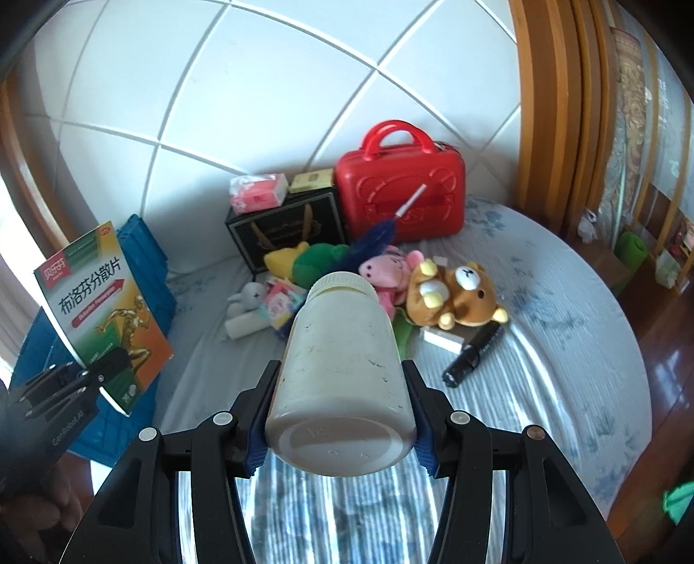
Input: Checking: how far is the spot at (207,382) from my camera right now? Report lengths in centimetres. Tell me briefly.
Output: In this image, the depth of the spot at (207,382) is roughly 49.9 centimetres.
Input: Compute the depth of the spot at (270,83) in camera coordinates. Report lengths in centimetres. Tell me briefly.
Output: The distance from the camera to the spot at (270,83) is 47.5 centimetres.
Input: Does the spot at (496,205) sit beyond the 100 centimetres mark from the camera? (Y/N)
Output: N.
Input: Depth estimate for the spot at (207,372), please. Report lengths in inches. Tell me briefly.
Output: The spot at (207,372) appears at a camera distance of 20.3 inches.
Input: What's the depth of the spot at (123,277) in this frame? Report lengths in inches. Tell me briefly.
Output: Seen from the camera, the spot at (123,277) lies at a depth of 6.4 inches.
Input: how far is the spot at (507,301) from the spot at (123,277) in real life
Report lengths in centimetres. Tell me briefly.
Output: Straight-line distance, the spot at (123,277) to the spot at (507,301): 61.4 centimetres.
